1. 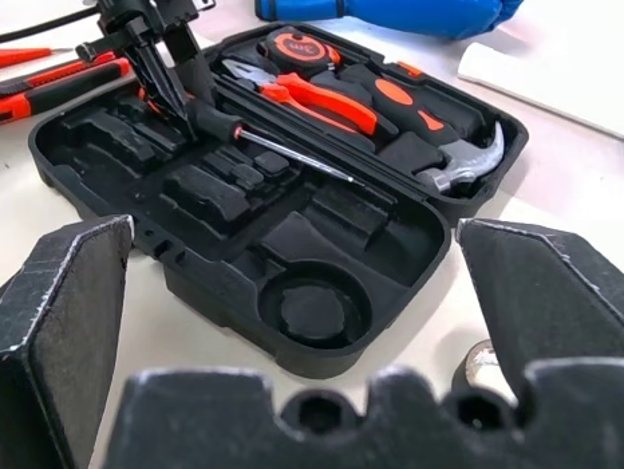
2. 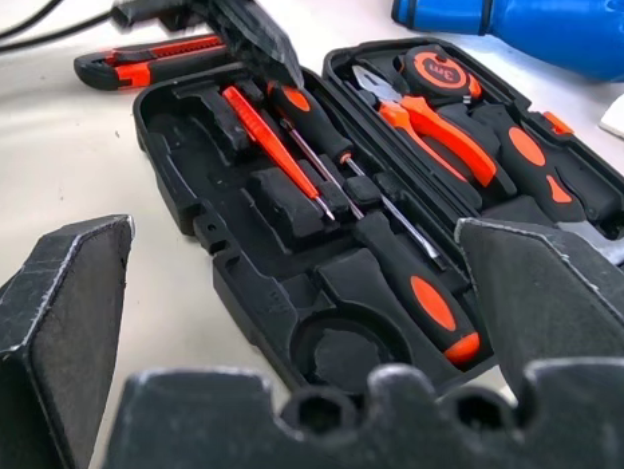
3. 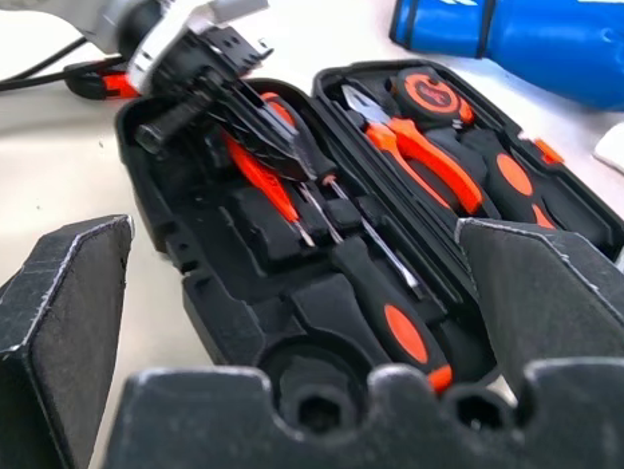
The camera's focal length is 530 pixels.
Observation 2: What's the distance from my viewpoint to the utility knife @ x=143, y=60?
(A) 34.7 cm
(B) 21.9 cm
A
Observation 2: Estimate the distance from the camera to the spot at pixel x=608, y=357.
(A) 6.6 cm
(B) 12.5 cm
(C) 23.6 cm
A
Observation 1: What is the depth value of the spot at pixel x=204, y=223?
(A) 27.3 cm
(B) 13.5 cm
A
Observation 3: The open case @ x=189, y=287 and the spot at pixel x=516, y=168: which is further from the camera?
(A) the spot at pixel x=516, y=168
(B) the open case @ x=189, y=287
A
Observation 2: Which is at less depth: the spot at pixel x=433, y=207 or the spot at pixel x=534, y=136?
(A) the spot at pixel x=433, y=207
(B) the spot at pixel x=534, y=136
A
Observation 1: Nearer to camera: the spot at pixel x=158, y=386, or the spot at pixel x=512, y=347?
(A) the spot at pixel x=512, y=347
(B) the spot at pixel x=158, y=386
B
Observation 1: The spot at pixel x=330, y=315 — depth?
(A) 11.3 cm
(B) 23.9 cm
B
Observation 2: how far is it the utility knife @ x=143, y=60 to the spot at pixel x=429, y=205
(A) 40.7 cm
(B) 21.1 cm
B
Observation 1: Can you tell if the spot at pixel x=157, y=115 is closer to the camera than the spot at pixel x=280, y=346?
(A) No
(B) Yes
A
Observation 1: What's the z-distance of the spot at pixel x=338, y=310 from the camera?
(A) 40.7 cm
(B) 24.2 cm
B
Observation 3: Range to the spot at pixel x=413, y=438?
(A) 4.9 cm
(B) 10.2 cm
A
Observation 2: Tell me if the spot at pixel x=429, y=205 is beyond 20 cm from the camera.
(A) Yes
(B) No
A
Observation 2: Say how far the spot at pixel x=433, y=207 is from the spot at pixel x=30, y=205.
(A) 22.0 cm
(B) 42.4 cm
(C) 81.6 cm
A
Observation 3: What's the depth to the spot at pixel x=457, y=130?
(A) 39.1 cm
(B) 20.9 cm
A
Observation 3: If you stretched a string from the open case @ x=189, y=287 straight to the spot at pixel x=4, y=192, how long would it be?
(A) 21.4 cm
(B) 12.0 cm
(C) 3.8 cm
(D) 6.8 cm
B
